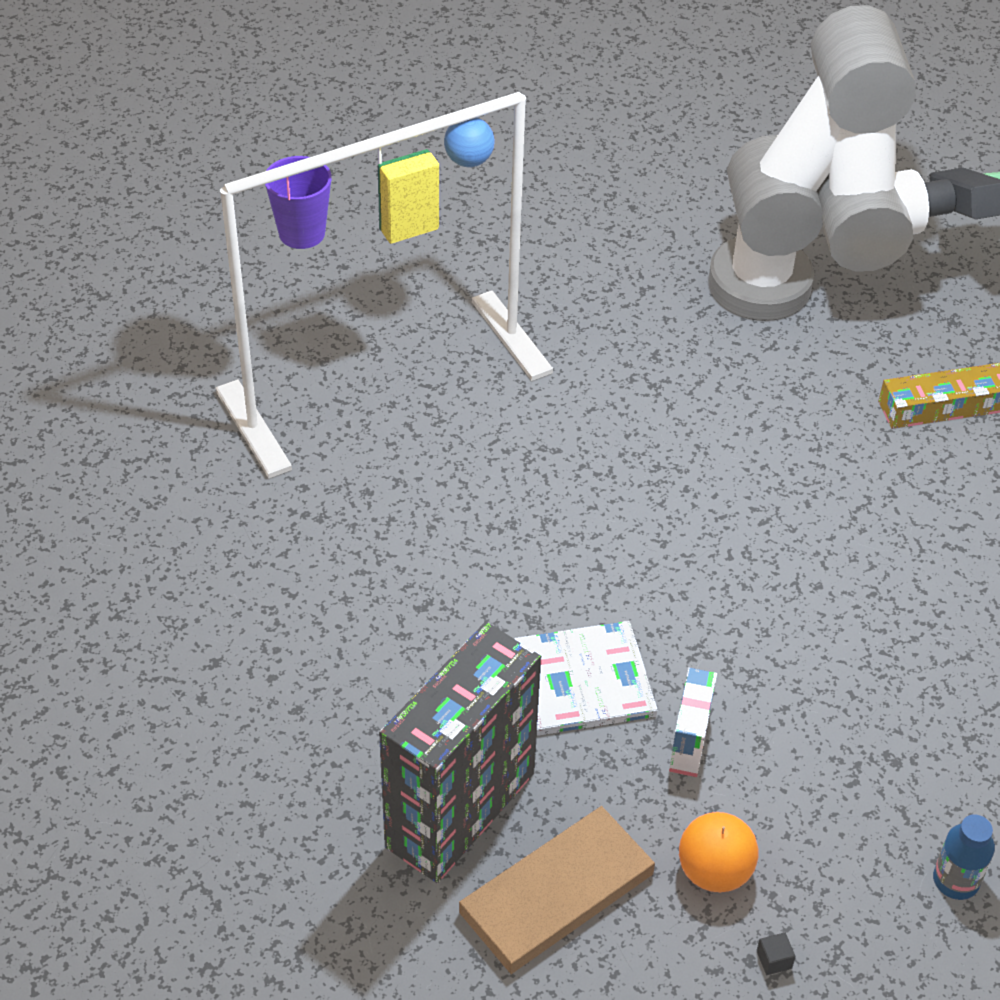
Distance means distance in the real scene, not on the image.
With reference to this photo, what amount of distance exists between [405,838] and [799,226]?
0.936 metres

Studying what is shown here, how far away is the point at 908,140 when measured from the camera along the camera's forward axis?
8.787ft

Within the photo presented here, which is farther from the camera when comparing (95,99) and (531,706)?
(95,99)

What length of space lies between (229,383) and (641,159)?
0.703 metres

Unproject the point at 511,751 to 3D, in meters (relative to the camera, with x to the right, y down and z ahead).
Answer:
(0.011, 0.250, 1.875)

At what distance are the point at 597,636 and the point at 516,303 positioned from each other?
0.487 meters

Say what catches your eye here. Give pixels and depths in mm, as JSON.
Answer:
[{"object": "box", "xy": [459, 750], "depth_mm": 1751}]

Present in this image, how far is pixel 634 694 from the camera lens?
2.023 meters

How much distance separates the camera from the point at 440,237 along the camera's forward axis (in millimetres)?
2521

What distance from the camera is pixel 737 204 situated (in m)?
2.336

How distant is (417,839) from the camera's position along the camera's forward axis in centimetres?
184.6

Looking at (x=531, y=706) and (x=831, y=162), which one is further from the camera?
(x=831, y=162)

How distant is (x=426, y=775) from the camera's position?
68.73 inches

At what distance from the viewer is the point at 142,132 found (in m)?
2.654

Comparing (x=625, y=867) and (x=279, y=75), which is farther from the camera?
(x=279, y=75)

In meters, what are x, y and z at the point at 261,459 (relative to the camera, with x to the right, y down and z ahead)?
(-0.283, -0.048, 2.236)

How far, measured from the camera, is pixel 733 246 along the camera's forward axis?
2469 mm

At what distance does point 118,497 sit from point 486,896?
2.249 ft
